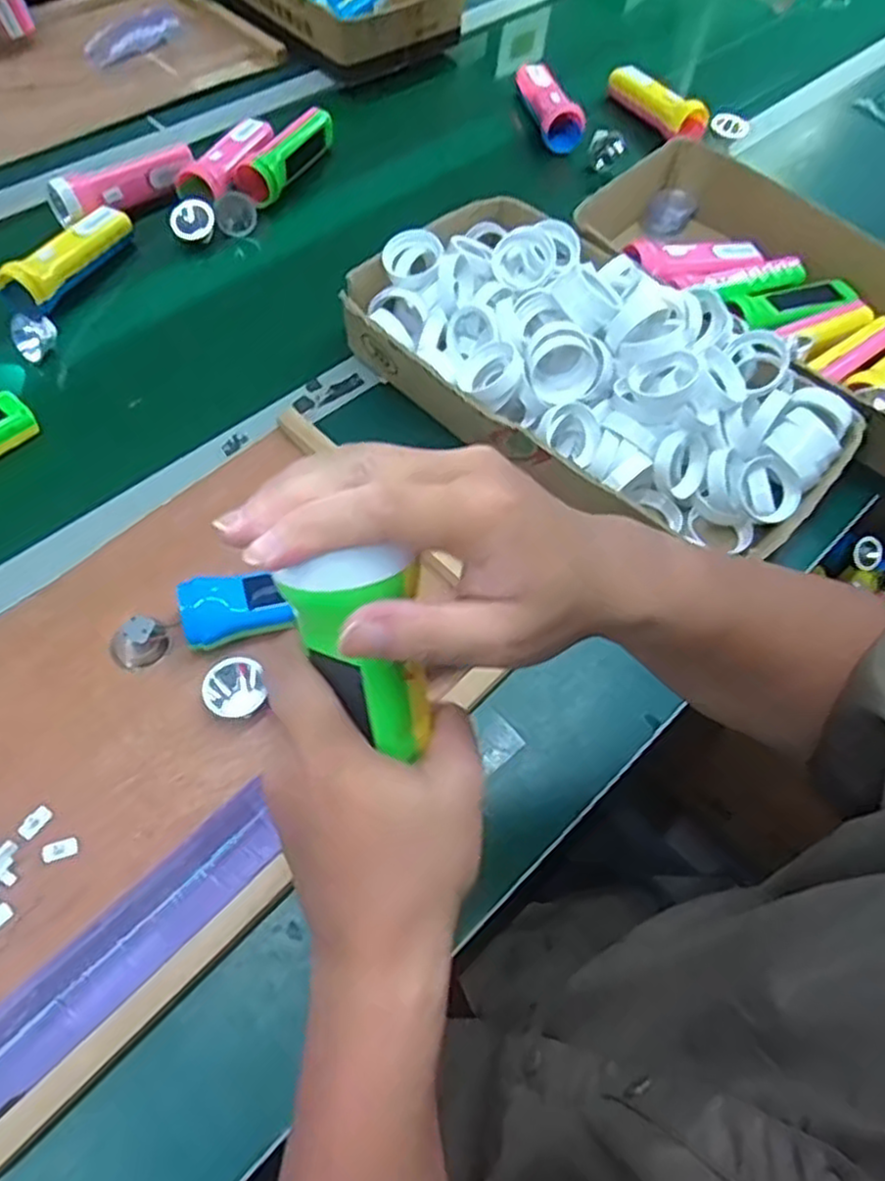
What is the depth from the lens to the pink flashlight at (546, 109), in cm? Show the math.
Edges: (527, 63), (572, 151)
Actual size across the line of sight ~ 12.5 cm
Apparent size = sqrt((572 - 527)**2 + (151 - 63)**2) = 99 px
Focal length ~ 740 px
Distance from the camera = focal length * actual size / apparent size = 740 * 12.5 / 99 = 93.4 cm
